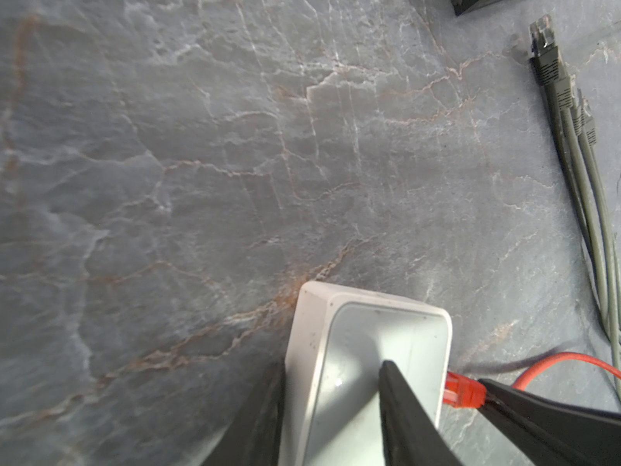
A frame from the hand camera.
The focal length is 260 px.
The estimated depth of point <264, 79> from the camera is ten centimetres.
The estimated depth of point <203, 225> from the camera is nine centimetres.
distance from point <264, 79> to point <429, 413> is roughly fourteen centimetres
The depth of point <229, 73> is nine centimetres.
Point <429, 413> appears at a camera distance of eleven centimetres.
